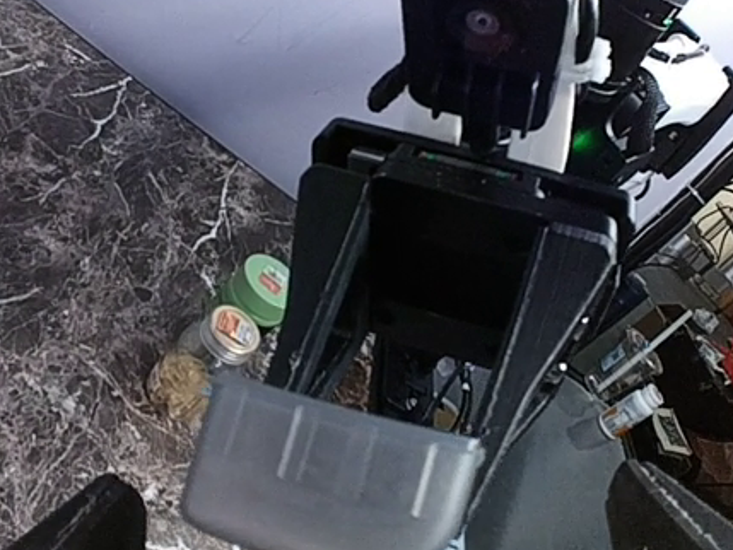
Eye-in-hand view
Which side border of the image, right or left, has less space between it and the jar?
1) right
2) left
2)
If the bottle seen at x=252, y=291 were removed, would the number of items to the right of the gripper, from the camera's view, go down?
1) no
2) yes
1)
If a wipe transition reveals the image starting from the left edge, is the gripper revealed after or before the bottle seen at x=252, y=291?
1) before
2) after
2)
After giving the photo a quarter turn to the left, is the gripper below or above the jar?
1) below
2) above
2)
